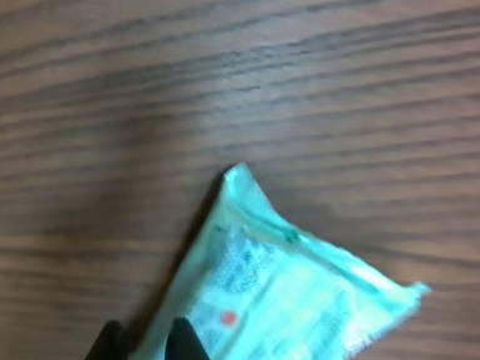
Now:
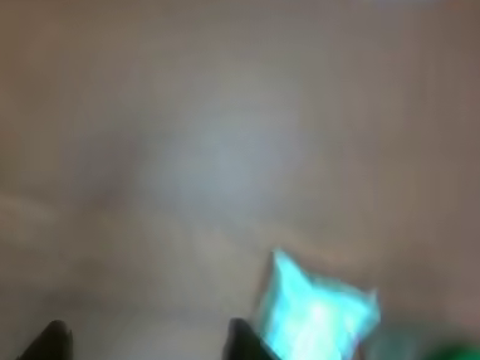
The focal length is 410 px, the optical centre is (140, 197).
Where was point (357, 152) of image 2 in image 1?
out of view
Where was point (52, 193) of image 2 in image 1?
out of view
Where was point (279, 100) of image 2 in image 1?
out of view
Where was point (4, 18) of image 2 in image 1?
out of view
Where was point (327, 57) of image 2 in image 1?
out of view
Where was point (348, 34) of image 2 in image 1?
out of view
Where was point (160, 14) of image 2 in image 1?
out of view
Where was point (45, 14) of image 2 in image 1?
out of view
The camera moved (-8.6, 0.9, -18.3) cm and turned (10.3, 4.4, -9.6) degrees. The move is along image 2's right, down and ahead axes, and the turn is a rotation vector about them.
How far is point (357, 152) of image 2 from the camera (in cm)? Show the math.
In image 1: out of view, so can't triangulate
Depth ≈ 34.7 cm
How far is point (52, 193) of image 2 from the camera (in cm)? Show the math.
In image 1: out of view, so can't triangulate
Depth ≈ 34.7 cm
